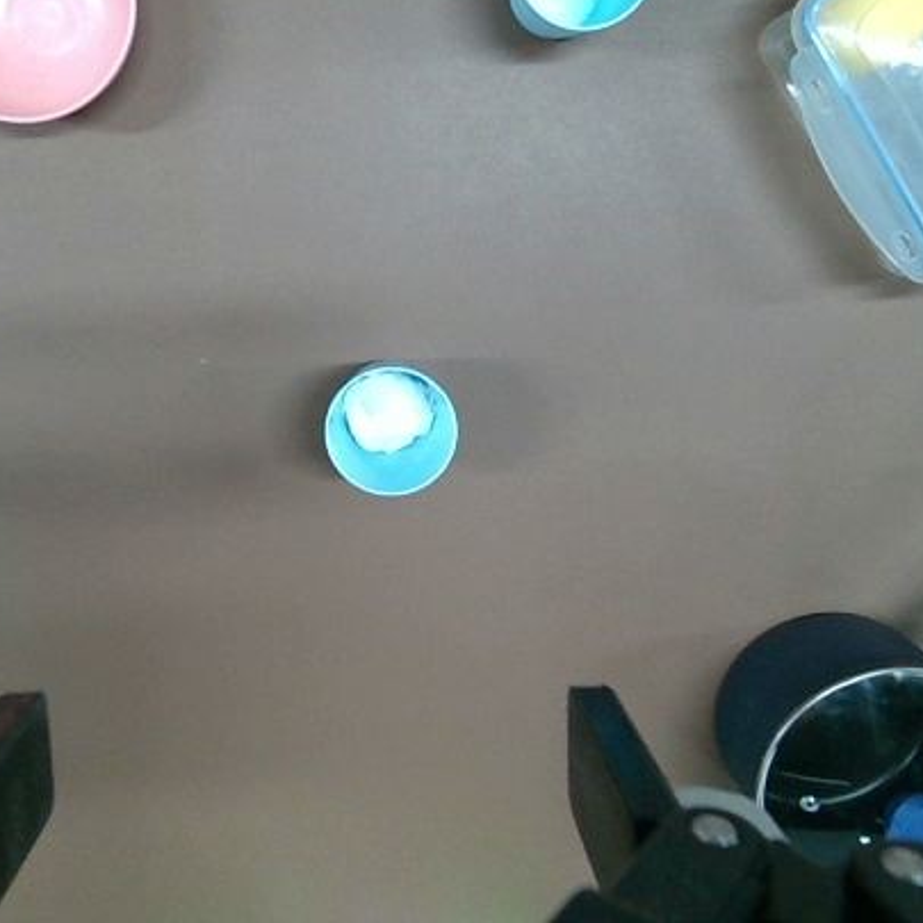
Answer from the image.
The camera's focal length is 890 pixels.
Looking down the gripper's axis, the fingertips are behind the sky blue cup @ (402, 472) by 15 inches.
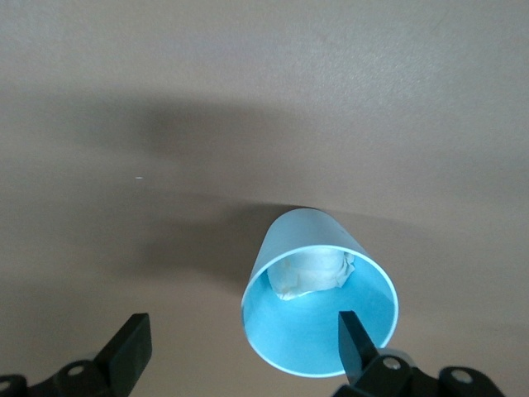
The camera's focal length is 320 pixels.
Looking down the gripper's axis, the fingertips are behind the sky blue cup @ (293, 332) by 1 inch.
